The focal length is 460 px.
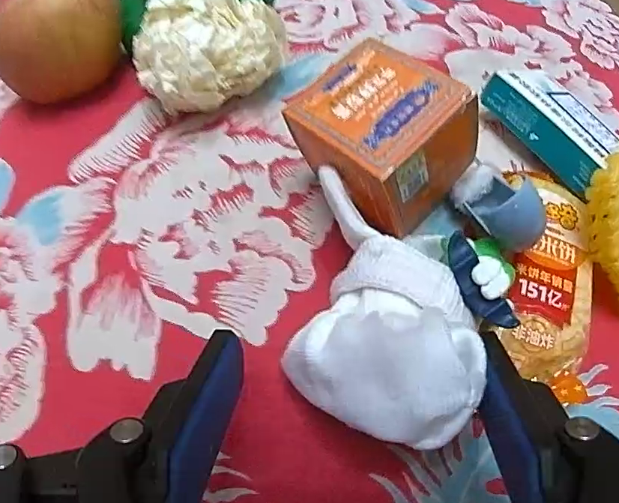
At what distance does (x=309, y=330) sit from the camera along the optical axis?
114 mm

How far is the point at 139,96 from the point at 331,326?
0.164m

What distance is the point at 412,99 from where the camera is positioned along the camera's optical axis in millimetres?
135

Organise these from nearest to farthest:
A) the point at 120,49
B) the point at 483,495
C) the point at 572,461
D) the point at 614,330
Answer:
the point at 572,461 → the point at 483,495 → the point at 614,330 → the point at 120,49

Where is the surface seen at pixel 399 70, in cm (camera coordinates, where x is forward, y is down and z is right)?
(14.1, -5.9, 2.9)

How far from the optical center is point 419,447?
0.339ft

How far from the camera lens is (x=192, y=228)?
0.171 m

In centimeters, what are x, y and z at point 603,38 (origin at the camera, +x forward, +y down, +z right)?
(27.9, -16.6, 22.8)

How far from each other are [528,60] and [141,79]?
0.222m

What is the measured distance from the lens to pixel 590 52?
26.4 centimetres

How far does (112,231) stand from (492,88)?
177 millimetres

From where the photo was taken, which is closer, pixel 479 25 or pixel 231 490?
pixel 231 490

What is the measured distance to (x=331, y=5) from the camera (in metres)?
0.262

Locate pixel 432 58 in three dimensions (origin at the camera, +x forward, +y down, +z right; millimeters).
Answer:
(234, -107, 67)

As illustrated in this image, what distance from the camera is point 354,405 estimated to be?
0.107m

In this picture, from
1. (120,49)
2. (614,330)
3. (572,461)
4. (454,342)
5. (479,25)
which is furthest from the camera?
(479,25)

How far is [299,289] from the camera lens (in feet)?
0.524

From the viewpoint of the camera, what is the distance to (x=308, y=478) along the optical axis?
12.6 centimetres

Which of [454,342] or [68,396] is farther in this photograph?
[68,396]

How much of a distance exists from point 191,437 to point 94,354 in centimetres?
7.7

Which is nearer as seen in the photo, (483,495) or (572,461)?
(572,461)

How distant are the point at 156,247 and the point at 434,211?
0.106 m

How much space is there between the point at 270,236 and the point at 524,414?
113 mm
